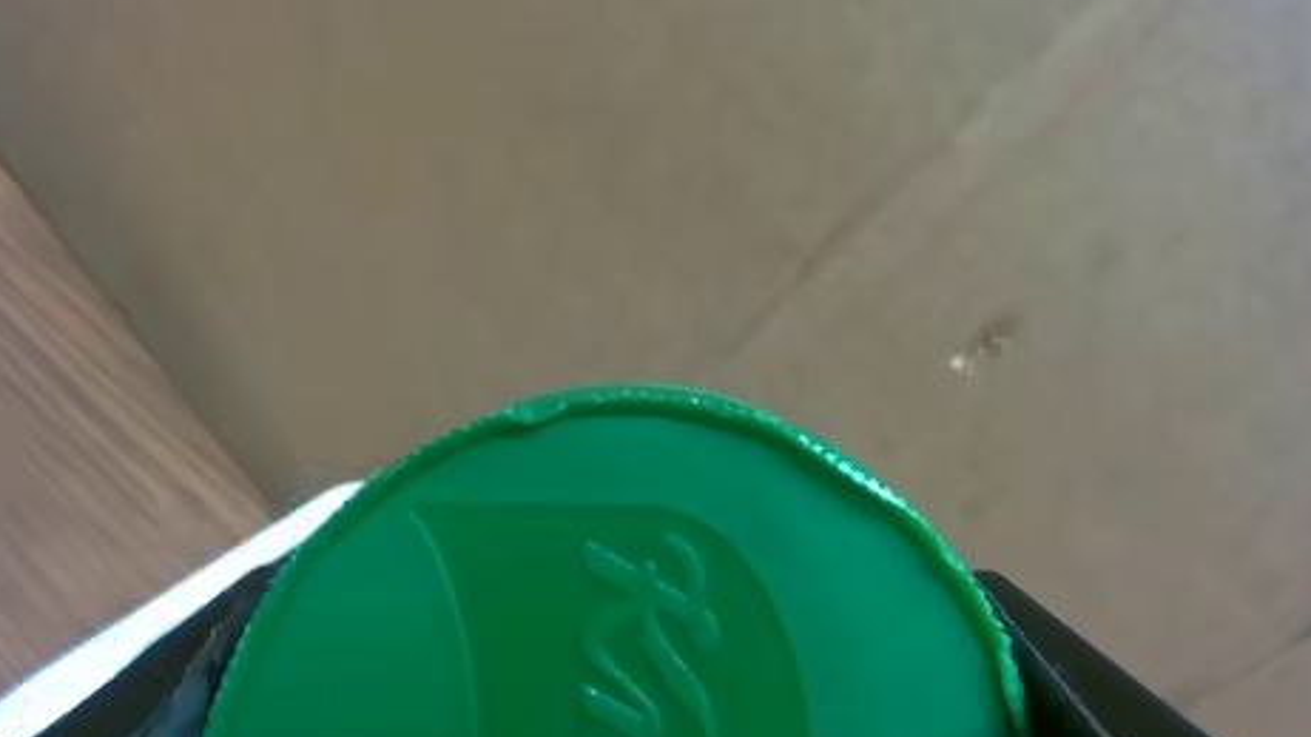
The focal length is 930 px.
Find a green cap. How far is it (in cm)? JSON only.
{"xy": [624, 601], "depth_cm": 7.1}
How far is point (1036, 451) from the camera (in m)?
0.235
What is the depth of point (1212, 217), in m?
0.211
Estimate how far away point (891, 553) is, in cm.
7.3
